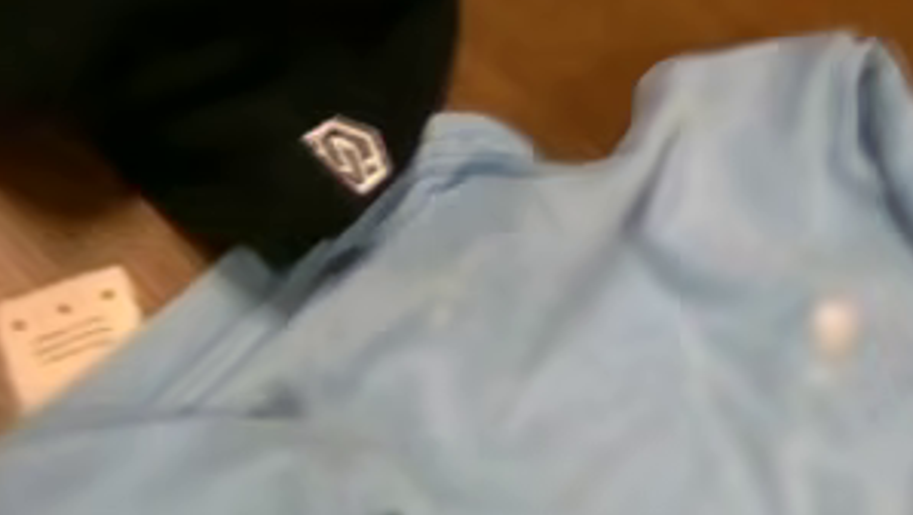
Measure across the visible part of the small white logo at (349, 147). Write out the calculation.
True size ≈ 1.8 cm
Edge pixels: (326, 123), (382, 180)
Size in the image = √((382 - 326)² + (180 - 123)²) = 80 px
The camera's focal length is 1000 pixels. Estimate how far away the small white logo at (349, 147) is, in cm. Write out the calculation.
Distance from the camera = focal length · true size / size in the image = 1000 · 1.8 / 80 = 22.5 cm
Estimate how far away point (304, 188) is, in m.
0.210
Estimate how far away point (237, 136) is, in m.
0.209
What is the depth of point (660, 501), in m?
0.228
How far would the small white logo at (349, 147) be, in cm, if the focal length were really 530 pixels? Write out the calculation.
Distance from the camera = focal length · true size / size in the image = 530 · 1.8 / 80 = 11.9 cm
